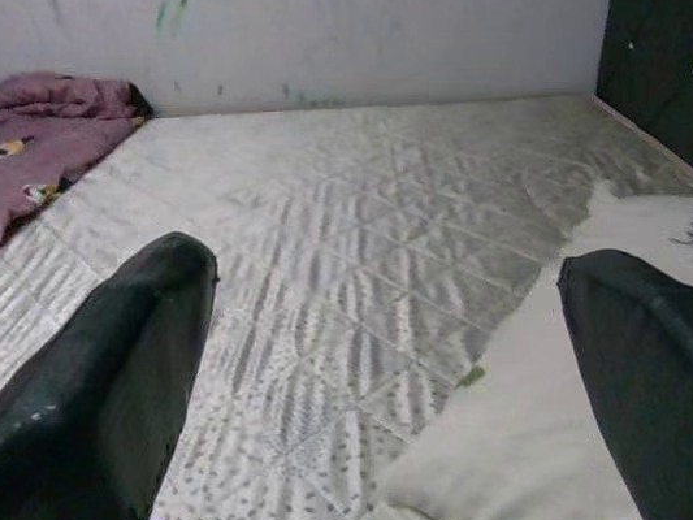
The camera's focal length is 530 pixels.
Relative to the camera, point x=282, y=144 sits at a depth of 48 inches.
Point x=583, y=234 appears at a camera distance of 25 inches.
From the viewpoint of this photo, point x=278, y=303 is 28 inches away.
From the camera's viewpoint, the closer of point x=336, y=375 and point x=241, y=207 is point x=336, y=375.
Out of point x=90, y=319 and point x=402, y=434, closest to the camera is point x=90, y=319.
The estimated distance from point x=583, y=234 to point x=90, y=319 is 25 inches.
